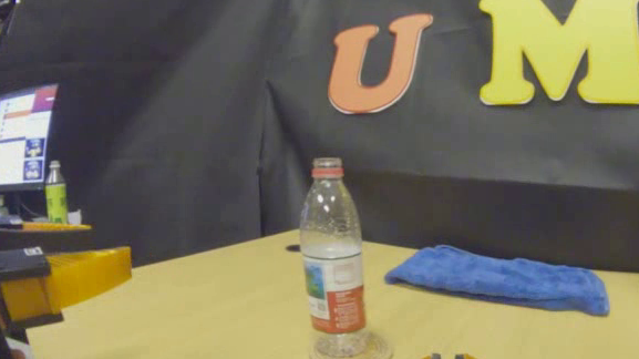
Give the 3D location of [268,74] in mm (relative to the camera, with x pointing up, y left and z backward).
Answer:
(384, 191, -1125)

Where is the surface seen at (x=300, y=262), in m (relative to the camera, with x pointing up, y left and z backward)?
(-0.190, 0.046, -0.719)

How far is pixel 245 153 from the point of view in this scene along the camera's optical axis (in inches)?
43.13

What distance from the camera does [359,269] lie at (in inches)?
13.18

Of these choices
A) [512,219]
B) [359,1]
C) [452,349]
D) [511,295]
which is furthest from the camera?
[359,1]

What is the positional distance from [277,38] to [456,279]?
1.030 m

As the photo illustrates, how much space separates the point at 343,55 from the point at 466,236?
657mm

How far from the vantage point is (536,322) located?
14.13 inches

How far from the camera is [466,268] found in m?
0.546

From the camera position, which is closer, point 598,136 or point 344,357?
point 344,357

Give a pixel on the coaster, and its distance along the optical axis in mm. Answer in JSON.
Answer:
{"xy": [351, 354], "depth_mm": 342}

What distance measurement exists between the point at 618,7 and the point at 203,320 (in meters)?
0.940

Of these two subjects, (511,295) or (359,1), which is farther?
(359,1)

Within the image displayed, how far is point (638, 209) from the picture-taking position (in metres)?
0.419

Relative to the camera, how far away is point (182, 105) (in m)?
0.974

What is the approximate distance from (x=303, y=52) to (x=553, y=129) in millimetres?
774

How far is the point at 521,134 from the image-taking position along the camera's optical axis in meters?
0.598

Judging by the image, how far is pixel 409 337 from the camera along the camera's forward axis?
0.378 m
